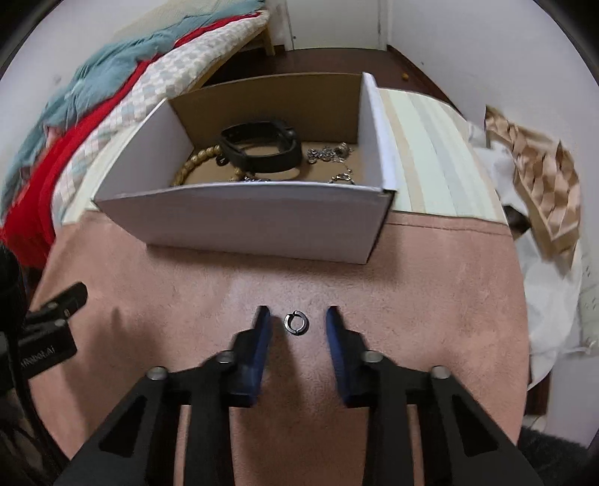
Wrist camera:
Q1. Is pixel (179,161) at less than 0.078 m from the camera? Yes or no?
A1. No.

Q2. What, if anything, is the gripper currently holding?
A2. The gripper is not holding anything.

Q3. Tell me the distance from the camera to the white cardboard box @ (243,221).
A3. 0.111 m.

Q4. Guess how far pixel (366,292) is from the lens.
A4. 0.132 m.

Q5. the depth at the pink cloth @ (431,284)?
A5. 0.128 m.

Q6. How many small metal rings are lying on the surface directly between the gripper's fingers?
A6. One ring

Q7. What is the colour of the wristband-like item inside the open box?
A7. The wristband-like item is black.

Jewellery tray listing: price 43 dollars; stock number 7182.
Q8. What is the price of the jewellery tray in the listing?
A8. 43 dollars

